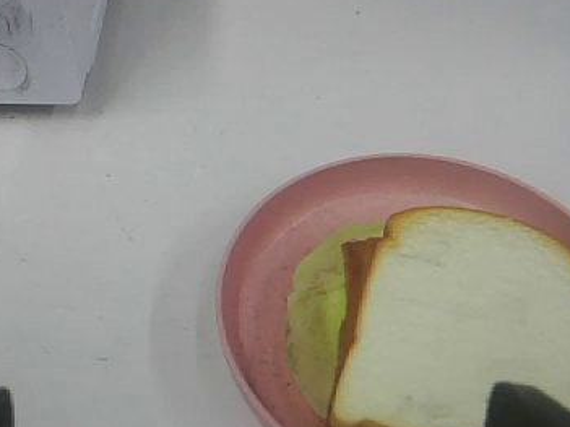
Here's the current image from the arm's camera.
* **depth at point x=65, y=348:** 40.8 centimetres
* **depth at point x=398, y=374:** 34.7 centimetres
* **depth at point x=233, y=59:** 57.3 centimetres
